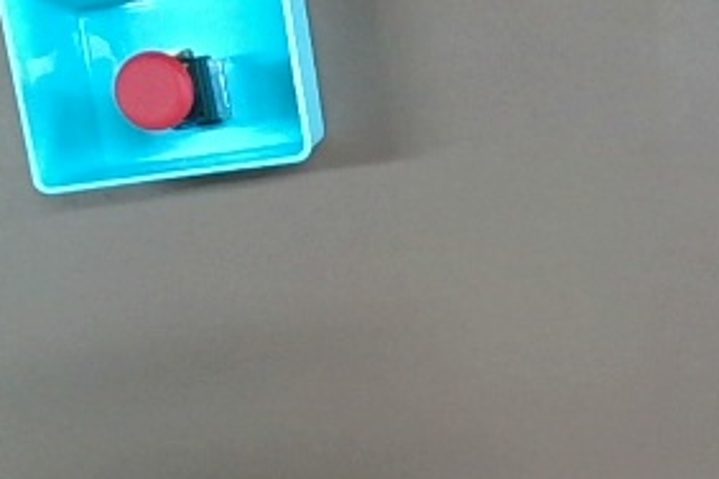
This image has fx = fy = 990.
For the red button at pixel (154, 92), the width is 38 millimeters.
